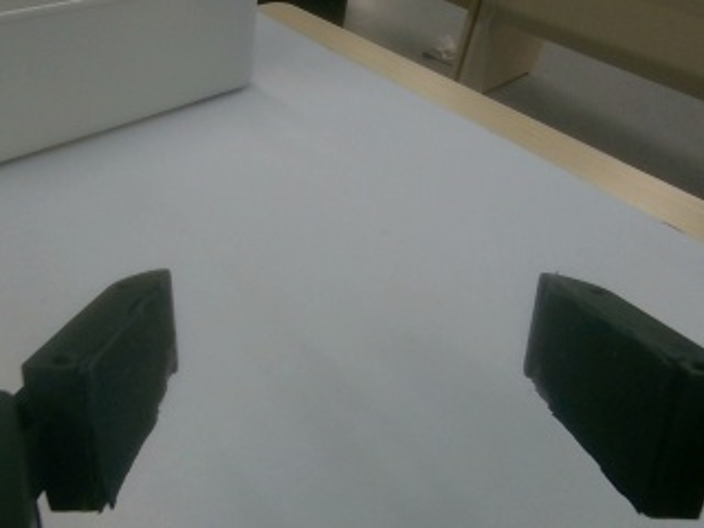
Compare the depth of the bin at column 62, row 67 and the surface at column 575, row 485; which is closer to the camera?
The surface at column 575, row 485, by the look of it.
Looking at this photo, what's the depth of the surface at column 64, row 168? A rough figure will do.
Estimated at 31 cm.
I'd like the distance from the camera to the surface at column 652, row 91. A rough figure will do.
224 cm.
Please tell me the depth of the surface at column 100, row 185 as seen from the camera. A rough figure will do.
Around 30 cm.
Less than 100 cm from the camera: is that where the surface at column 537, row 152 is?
yes
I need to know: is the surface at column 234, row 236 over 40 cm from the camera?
no
